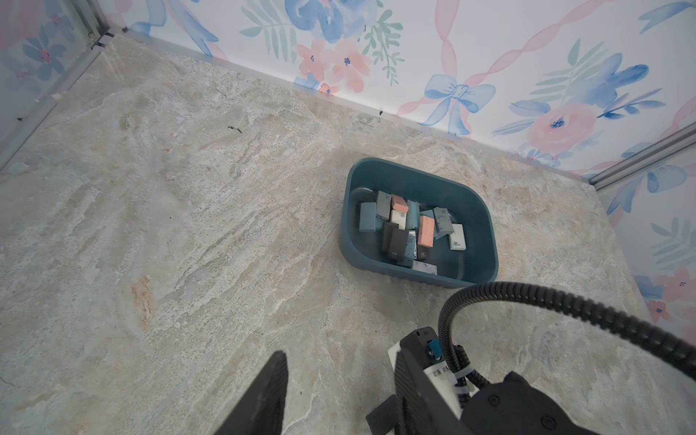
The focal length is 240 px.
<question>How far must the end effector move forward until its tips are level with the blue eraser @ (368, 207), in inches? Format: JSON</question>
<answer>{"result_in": 11.3}</answer>
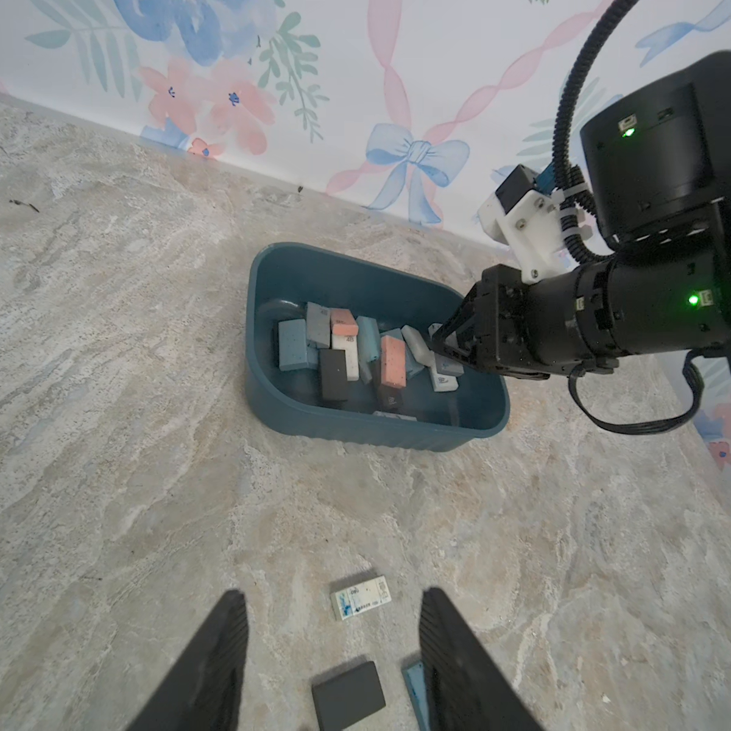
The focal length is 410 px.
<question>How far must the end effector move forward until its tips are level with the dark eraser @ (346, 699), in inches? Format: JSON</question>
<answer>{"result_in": 3.2}</answer>
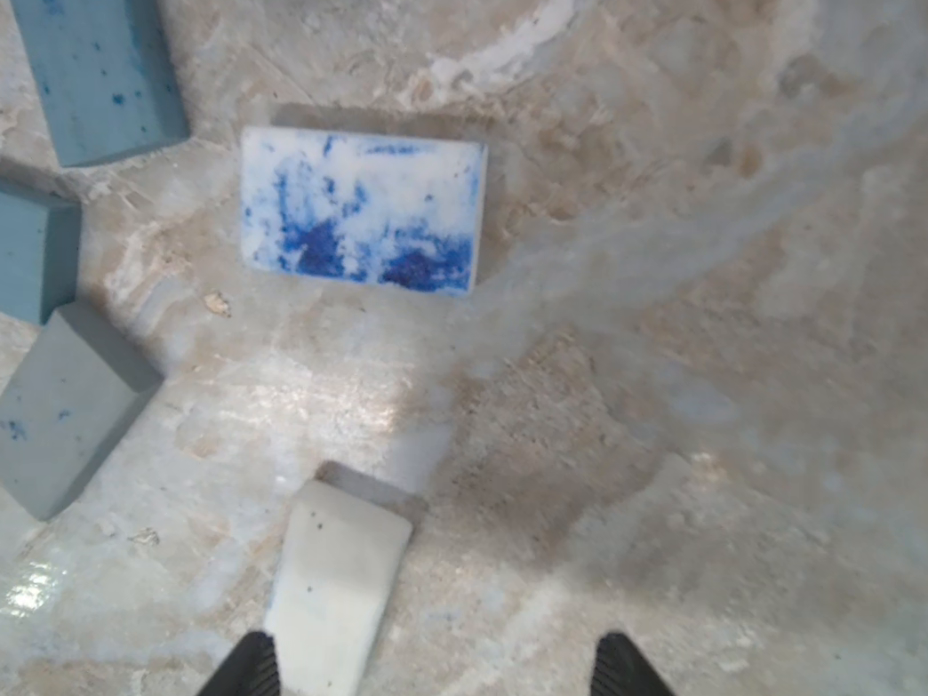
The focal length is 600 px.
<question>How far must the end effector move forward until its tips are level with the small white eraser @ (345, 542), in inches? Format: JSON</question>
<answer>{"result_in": 1.1}</answer>
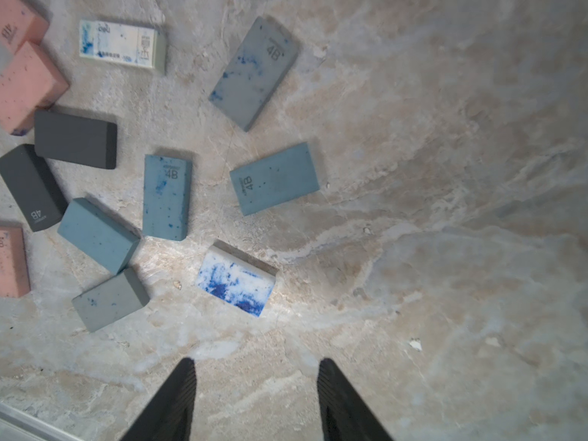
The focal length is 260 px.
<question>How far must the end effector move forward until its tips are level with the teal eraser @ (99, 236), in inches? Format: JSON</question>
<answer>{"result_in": 2.9}</answer>
